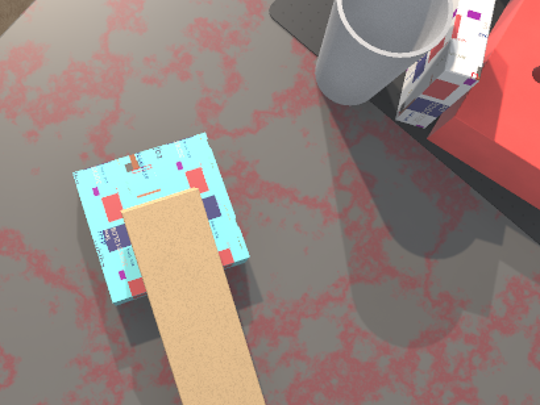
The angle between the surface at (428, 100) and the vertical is 0°.
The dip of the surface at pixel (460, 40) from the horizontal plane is 1°.
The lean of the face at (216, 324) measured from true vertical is 75°.
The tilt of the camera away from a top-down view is 16°.
